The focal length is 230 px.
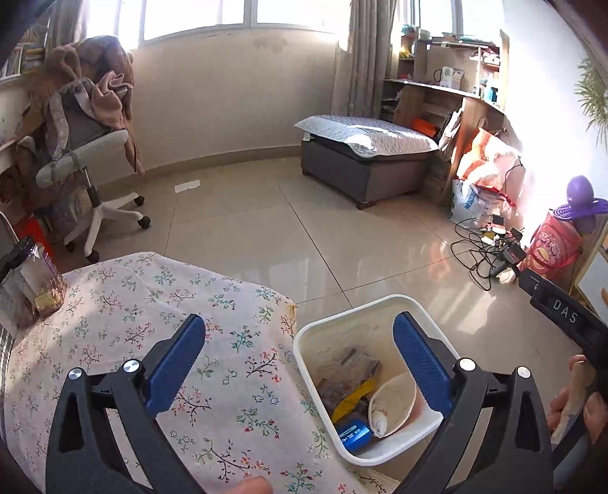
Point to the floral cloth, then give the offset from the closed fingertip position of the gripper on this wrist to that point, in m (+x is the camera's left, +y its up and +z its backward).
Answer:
[125, 304], offset (0.311, -0.060, -0.197)

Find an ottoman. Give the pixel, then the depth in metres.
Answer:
(364, 152), 0.870 metres

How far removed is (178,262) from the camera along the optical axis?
0.440 m

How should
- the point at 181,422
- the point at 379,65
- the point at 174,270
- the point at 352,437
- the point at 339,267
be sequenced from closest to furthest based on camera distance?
1. the point at 181,422
2. the point at 352,437
3. the point at 174,270
4. the point at 339,267
5. the point at 379,65

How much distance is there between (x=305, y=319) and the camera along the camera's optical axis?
2.082 feet

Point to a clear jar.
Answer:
(32, 281)

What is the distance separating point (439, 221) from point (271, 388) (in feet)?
3.810

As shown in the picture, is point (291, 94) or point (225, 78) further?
point (291, 94)

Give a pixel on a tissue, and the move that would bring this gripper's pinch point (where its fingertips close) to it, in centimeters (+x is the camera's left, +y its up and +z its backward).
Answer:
[379, 423], offset (-13.9, -26.3, -17.7)

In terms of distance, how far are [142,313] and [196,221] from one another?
760 mm

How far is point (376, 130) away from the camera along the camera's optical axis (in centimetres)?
93.6

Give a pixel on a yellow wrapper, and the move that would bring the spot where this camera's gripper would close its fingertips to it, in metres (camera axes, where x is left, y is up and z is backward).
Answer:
(351, 399), offset (-0.096, -0.238, -0.233)

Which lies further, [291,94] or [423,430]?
[291,94]

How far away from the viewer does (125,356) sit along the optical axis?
0.831 feet

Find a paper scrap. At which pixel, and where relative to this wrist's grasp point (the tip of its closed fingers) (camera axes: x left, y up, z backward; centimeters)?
[186, 186], offset (71.0, 44.5, -118.6)

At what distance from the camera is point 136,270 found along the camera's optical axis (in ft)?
1.290

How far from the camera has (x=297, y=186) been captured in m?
1.279

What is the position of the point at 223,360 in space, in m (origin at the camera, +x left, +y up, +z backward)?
(0.097, -0.138, -0.265)

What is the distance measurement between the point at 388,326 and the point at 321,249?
1.653ft

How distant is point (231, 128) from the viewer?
145.7 centimetres

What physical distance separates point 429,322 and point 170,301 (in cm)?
43.0

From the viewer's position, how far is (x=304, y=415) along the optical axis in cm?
21.7

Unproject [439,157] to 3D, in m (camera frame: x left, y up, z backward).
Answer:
(-0.797, 0.537, -1.090)
